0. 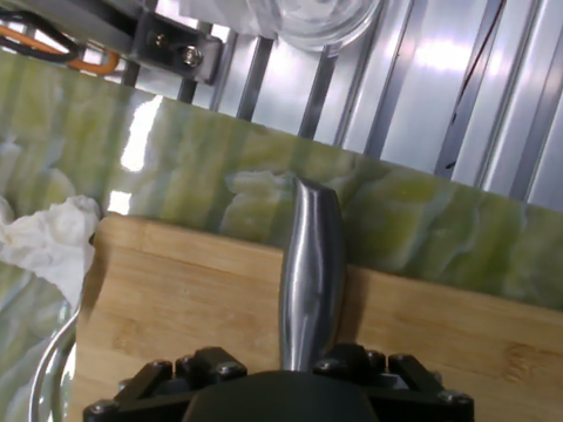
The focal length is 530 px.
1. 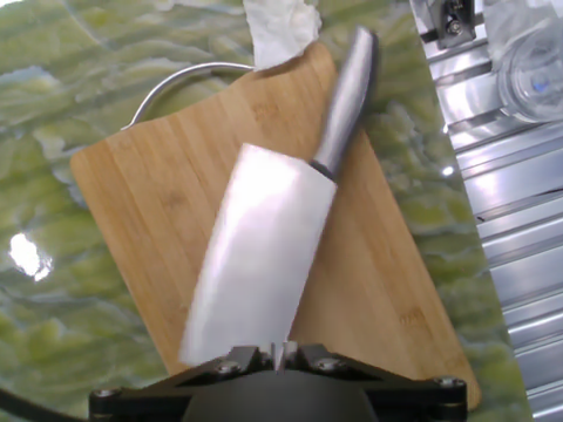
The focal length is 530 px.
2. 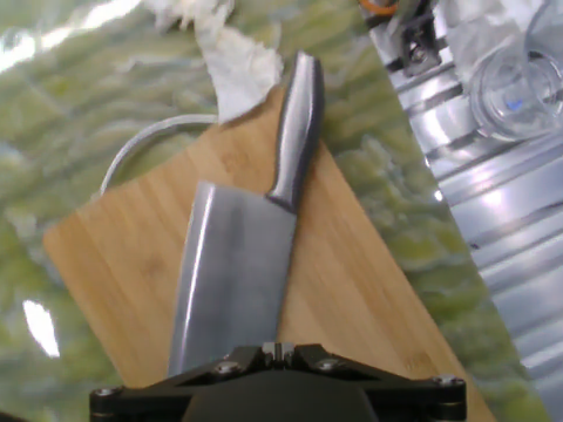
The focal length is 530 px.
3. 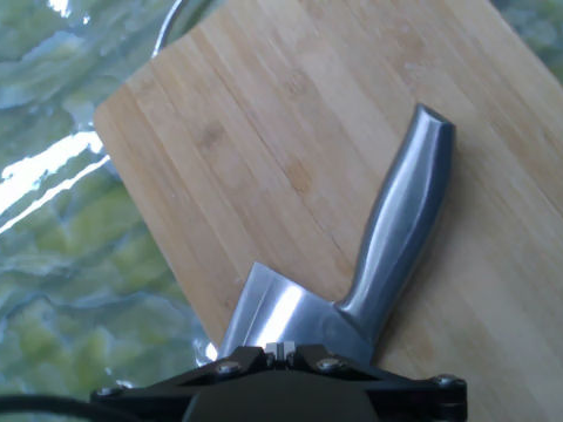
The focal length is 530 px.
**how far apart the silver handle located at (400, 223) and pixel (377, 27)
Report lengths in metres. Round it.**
Straight line: 0.11 m.

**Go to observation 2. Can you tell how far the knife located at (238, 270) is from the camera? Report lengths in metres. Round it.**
0.41 m or so.

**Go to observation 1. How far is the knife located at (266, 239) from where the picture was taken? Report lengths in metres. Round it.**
Close to 0.36 m.

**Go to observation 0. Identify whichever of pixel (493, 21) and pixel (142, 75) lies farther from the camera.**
That's pixel (142, 75).

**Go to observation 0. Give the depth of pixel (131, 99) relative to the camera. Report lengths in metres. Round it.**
It's about 0.33 m away.

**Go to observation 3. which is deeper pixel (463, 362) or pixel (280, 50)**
Pixel (280, 50) is further away.

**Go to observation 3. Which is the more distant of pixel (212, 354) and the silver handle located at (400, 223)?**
Pixel (212, 354) is further.

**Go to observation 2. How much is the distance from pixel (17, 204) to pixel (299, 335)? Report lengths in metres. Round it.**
The distance is about 0.26 m.

